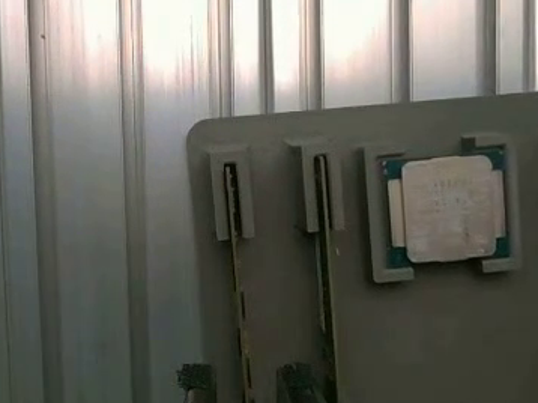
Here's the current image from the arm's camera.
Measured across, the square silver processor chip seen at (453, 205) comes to four centimetres.
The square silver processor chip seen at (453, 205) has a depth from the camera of twenty-five centimetres.
